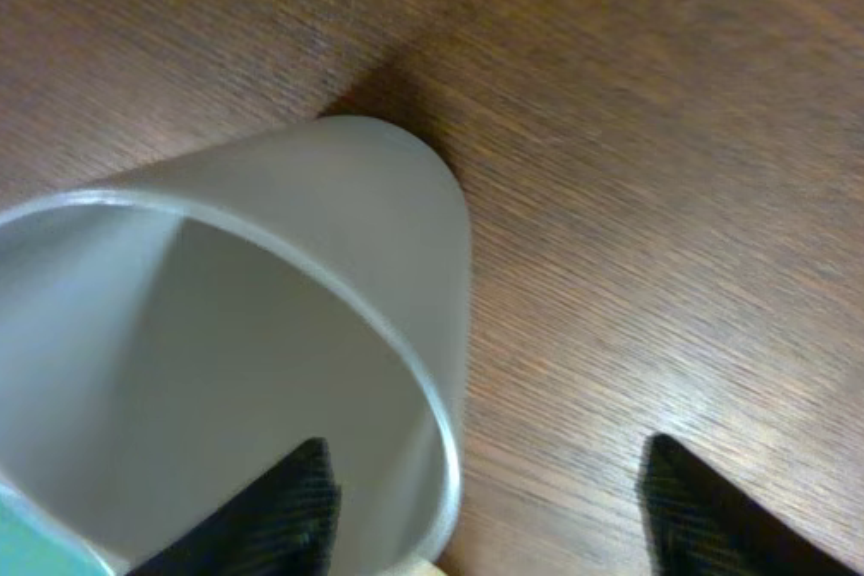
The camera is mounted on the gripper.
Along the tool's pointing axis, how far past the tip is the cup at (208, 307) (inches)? Around 1.6 inches to go.
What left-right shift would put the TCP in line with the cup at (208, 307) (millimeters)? About 66 millimeters left, I think.
